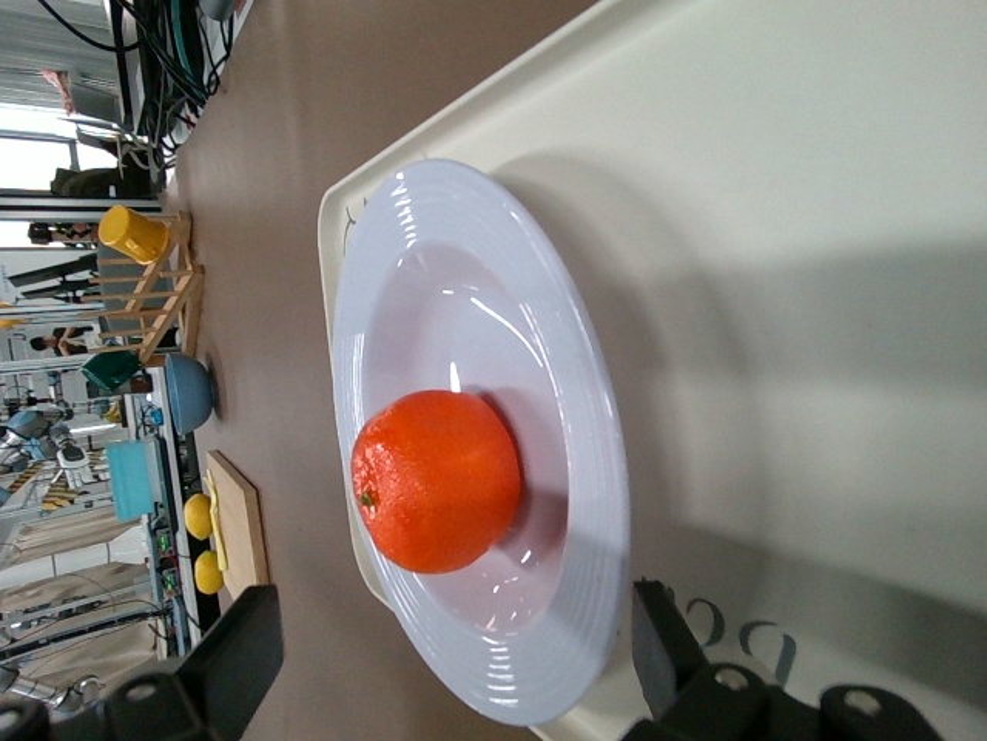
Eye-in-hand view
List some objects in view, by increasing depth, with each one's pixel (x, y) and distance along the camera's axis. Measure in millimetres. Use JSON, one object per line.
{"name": "white tray", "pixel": [768, 219], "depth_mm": 151}
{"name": "orange fruit", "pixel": [437, 474], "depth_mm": 220}
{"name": "white plate", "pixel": [448, 281], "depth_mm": 260}
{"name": "wooden cutting board", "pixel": [241, 527], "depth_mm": 804}
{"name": "yellow cup", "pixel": [144, 240], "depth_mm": 916}
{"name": "blue bowl", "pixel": [188, 383], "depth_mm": 922}
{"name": "yellow lemon", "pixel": [196, 513], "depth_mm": 1068}
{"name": "yellow lemon", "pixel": [208, 576], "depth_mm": 1091}

